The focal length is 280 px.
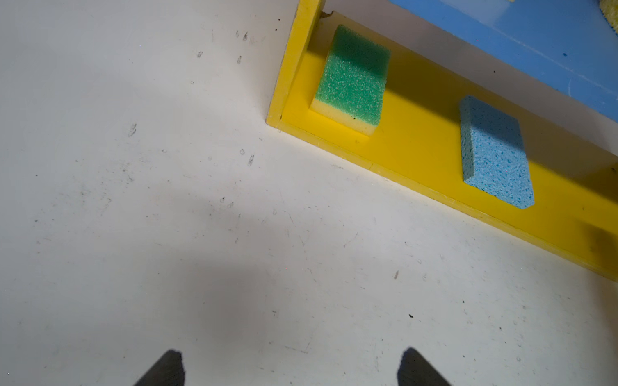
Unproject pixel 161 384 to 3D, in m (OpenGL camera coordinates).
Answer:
(-0.043, -0.052, -0.075)

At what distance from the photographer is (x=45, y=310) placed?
0.499 feet

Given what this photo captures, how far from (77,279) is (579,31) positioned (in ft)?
1.219

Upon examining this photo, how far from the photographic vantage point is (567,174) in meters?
0.378

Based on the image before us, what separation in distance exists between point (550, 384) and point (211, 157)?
0.345 meters

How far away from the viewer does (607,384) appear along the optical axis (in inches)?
10.63

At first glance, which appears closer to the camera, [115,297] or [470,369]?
[115,297]

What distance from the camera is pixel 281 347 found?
0.617ft

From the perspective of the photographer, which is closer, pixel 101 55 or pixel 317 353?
pixel 317 353

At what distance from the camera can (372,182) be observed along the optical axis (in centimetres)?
28.2

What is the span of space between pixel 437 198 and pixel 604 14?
18.1cm

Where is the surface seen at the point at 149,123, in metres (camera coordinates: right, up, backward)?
(-0.136, 0.055, -0.228)

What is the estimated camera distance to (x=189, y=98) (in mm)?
253

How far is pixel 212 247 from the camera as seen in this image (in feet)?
0.660

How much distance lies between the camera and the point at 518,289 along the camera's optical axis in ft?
0.931

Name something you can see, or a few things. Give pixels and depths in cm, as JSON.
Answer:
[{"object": "green sponge", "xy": [352, 79], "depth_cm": 28.8}]

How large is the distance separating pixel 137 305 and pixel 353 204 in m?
0.187

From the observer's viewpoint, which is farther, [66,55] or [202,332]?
[66,55]
